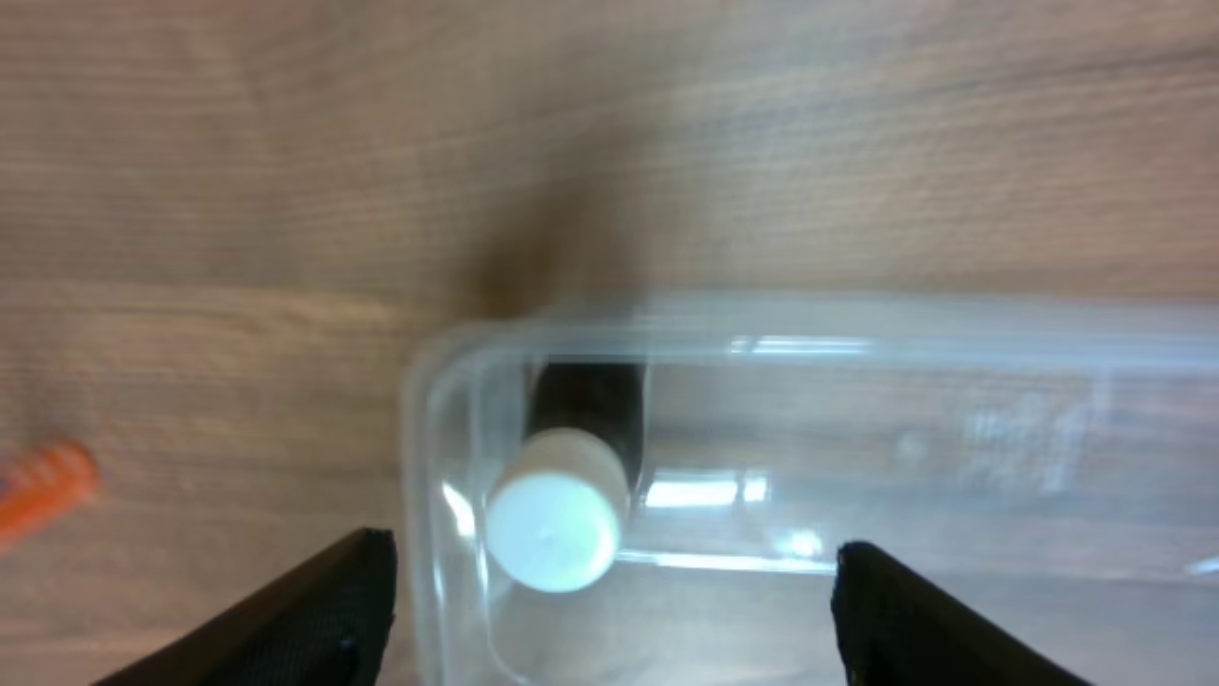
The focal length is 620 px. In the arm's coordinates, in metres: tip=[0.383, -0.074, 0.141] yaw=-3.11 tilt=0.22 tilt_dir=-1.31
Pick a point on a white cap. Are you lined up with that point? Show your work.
White cap: at (560, 496)
Going straight down, the gripper lands at: (616, 474)
Gap right in the image ≈ -0.010 m
Gap up in the image ≈ -0.003 m
Image right, in the arm's axes = (cos(yaw), sin(yaw)) = (cos(-3.11), sin(-3.11)) = (-1.000, -0.032)
Image up, in the arm's axes = (-sin(yaw), cos(yaw)) = (0.032, -1.000)
Move = gap right · image right + gap up · image up = -0.010 · (-1.000, -0.032) + (-0.003) · (0.032, -1.000) = (0.010, 0.003) m
Target = tip + move = (0.383, -0.074) + (0.010, 0.003) = (0.393, -0.071) m
Length of the move = √(0.010² + 0.003²) = 0.010 m
Lined up (within 0.02 m)? 0.010 < 0.02, so yes
